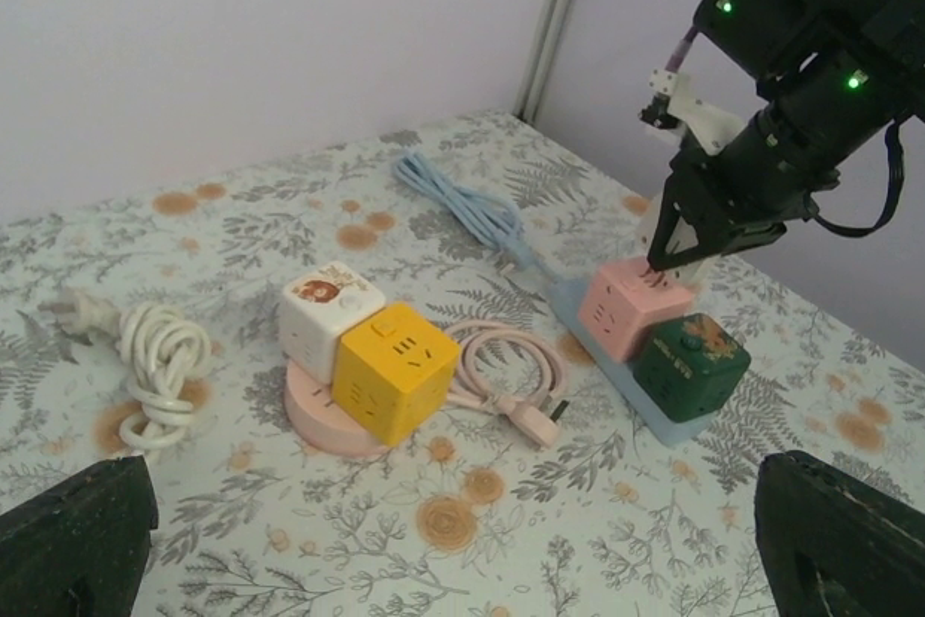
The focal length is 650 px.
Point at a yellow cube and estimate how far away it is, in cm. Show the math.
Pixel: (396, 355)
Edge pixels: (353, 416), (431, 324)
Size in pixels = √((431 − 353)² + (416 − 324)²) = 121 px
Real size ≈ 8.0 cm
Depth = focal length × real size ÷ size in pixels = 650 × 8.0 ÷ 121 = 43.0 cm
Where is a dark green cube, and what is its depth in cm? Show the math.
Pixel: (691, 364)
Edge pixels: (652, 328), (725, 402)
Size in pixels = √((725 − 652)² + (402 − 328)²) = 104 px
Real size ≈ 7.9 cm
Depth = focal length × real size ÷ size in pixels = 650 × 7.9 ÷ 104 = 49.4 cm
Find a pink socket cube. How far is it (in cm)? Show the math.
Pixel: (633, 297)
Edge pixels: (602, 265), (652, 325)
Size in pixels = √((652 − 602)² + (325 − 265)²) = 78 px
Real size ≈ 6.1 cm
Depth = focal length × real size ÷ size in pixels = 650 × 6.1 ÷ 78 = 50.8 cm
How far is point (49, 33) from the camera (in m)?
0.499
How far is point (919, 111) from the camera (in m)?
0.344
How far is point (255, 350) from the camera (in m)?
0.506
